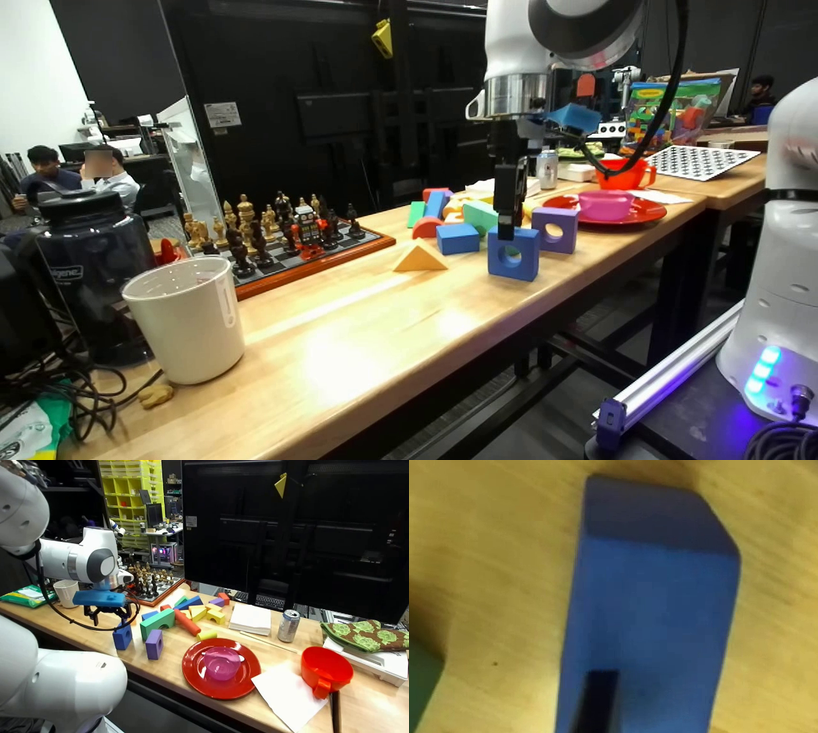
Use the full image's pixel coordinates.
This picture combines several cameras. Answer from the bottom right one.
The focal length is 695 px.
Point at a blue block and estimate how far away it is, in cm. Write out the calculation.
Position in the image: (659, 606)
Endpoints: (566, 631), (724, 654)
Span in the image = √((724 - 566)² + (654 - 631)²) = 160 px
Real span ≈ 3.7 cm
Depth = focal length · real span / span in the image = 695 · 3.7 / 160 = 16.1 cm
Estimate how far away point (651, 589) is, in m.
0.154
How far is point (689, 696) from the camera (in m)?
0.164
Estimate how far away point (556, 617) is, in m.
0.234
